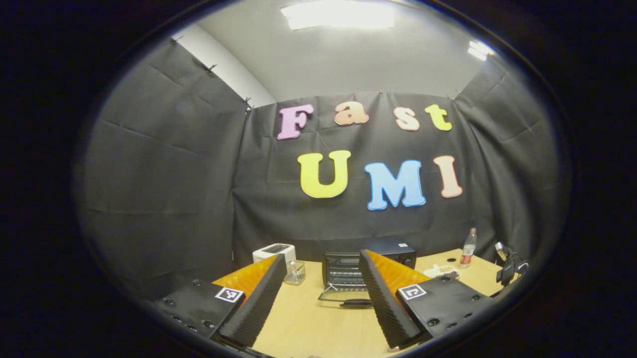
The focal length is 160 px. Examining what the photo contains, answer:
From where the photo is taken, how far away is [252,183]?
1069 millimetres

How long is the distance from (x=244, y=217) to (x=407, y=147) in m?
1.267

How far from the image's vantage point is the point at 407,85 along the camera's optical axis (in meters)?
1.942

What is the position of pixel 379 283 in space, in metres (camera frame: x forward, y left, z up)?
(0.081, -0.041, -0.078)

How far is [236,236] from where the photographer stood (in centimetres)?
99.1

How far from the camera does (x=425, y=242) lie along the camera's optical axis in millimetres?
750

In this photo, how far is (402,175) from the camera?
0.910m

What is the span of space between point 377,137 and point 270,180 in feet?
2.728

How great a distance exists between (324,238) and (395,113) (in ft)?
3.812

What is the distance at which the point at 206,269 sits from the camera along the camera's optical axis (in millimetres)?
640

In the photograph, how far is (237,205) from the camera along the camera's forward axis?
1030mm

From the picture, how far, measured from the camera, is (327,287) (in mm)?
531

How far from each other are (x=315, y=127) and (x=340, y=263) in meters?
1.060

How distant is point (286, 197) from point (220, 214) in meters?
0.477

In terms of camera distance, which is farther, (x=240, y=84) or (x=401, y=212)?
(x=240, y=84)

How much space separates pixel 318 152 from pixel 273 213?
1.819 ft

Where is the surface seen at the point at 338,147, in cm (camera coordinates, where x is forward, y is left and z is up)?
(106.6, -13.2, 26.7)

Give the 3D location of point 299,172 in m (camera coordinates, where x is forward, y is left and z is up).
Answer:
(1.064, 0.129, 0.067)

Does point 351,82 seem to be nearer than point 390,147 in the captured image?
No

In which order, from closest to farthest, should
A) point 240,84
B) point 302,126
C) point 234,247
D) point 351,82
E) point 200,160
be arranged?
point 200,160 < point 234,247 < point 302,126 < point 240,84 < point 351,82

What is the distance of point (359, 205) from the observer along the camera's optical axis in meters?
0.930

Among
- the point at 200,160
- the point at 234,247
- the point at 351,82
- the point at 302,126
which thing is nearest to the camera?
the point at 200,160

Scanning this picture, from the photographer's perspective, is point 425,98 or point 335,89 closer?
point 425,98
